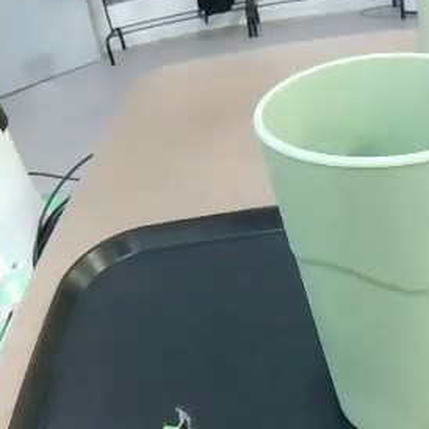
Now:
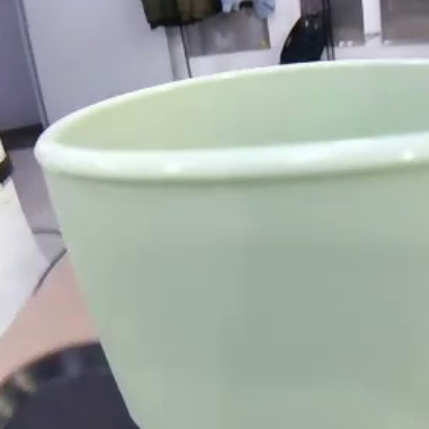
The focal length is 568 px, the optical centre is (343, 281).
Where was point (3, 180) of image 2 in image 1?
[4, 128]
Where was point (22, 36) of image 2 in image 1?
out of view
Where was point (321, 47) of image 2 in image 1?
out of view
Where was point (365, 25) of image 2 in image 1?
out of view
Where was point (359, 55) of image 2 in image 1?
out of view
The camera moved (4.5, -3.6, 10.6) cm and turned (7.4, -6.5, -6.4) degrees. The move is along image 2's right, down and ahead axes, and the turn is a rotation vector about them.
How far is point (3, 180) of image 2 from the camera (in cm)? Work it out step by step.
Match in image 1: (4, 128)
Lens distortion: too large to triangulate
Estimated depth ≈ 52.5 cm
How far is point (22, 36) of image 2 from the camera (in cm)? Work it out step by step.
Match in image 1: out of view, so can't triangulate
Estimated depth ≈ 336.1 cm
